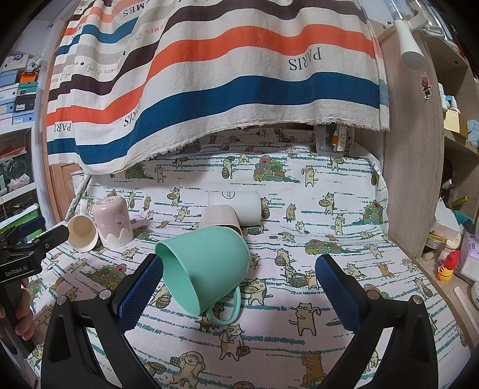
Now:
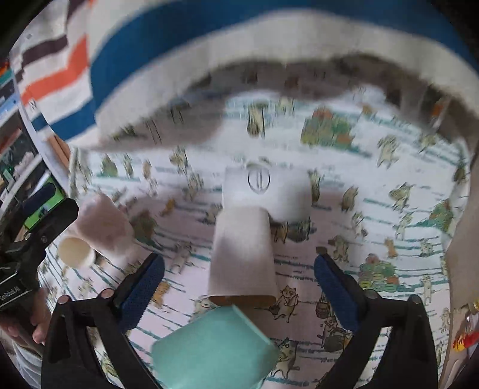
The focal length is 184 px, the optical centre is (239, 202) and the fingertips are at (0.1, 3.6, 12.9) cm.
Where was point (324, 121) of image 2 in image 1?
[266, 164]
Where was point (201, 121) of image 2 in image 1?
[194, 168]
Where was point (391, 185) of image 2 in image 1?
[318, 197]
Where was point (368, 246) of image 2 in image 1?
[311, 237]
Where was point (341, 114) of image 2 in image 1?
[276, 158]
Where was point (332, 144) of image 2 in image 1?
[273, 178]
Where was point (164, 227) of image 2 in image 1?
[159, 232]
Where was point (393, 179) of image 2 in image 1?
[319, 193]
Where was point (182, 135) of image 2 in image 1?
[180, 178]
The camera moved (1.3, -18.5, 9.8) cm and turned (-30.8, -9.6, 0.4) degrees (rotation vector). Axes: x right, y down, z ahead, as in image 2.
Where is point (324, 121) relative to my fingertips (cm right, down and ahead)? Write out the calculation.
Same point in image 1: (266, 164)
Lens distortion: too large to triangulate
Depth by eye ≈ 20.8 cm
Right of the camera ≈ 11.2 cm
Down from the camera ≈ -10.6 cm
Offset = (right, down, depth) − fingertips = (11.2, -10.6, 20.8) − (0.1, 3.6, 12.9) = (11.1, -14.2, 7.9) cm
Would closing now pinch that exact spot? no
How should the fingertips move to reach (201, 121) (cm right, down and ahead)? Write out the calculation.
Same point in image 1: (194, 168)
Lens distortion: too large to triangulate
Depth by eye ≈ 26.6 cm
Right of the camera ≈ -6.1 cm
Down from the camera ≈ -12.7 cm
Offset = (right, down, depth) − fingertips = (-6.1, -12.7, 26.6) − (0.1, 3.6, 12.9) = (-6.2, -16.3, 13.7) cm
Would closing now pinch that exact spot? no
